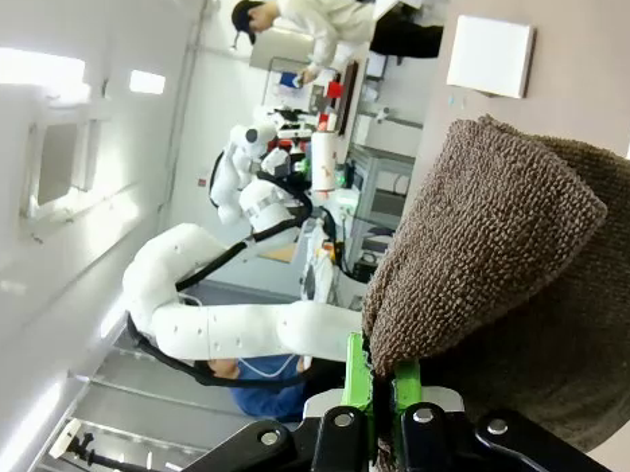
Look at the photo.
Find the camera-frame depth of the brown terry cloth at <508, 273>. 0.11m
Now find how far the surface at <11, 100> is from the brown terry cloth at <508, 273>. 2.66m
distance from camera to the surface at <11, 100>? 2.12m
